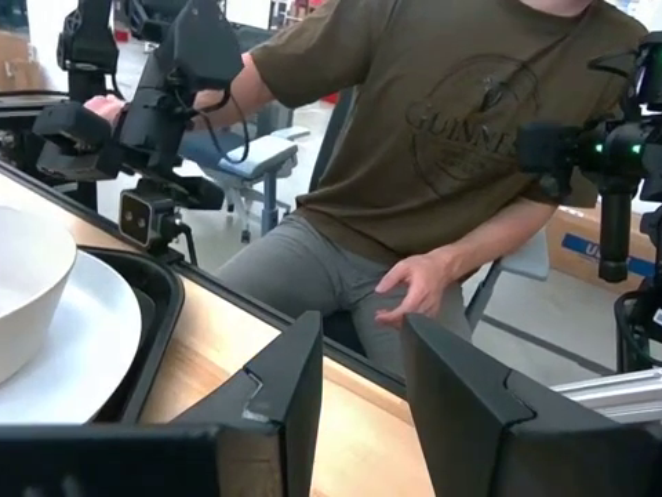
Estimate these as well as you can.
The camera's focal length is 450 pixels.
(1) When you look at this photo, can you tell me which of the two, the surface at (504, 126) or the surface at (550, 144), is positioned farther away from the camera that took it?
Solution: The more distant is the surface at (504, 126).
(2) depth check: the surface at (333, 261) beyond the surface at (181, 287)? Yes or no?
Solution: Yes
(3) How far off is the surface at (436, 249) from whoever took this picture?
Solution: About 24.9 inches from the camera.
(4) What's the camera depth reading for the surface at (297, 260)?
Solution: Looks like 26.1 inches.
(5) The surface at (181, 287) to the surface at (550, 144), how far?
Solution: The distance is about 13.9 inches.
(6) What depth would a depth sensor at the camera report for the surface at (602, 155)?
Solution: Maybe 15.8 inches.
